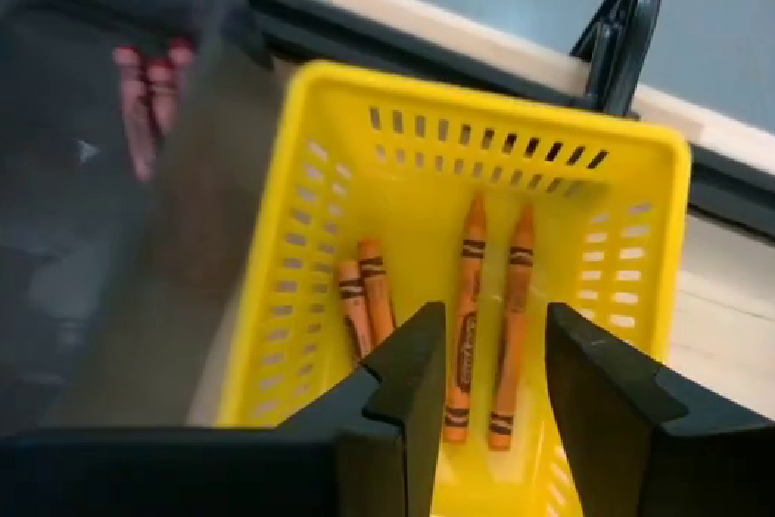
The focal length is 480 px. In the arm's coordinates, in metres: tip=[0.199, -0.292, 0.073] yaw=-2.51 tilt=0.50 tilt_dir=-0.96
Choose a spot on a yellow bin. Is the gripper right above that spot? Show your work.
Yellow bin: at (640, 208)
Going straight down, the gripper lands at: (486, 323)
Gap right in the picture ≈ 0.047 m
Gap up in the picture ≈ 0.037 m
Picture right, in the arm's axes = (cos(yaw), sin(yaw)) = (cos(-2.51), sin(-2.51)) = (-0.807, -0.590)
Picture up, in the arm's axes = (-sin(yaw), cos(yaw)) = (0.590, -0.807)
Move = gap right · picture right + gap up · picture up = 0.047 · (-0.807, -0.590) + 0.037 · (0.590, -0.807) = (-0.016, -0.058) m
Target = tip + move = (0.199, -0.292) + (-0.016, -0.058) = (0.183, -0.350) m
Length of the move = √((-0.016)² + (-0.058)²) = 0.060 m
Lined up (within 0.02 m)? 0.060 ≥ 0.02, so no
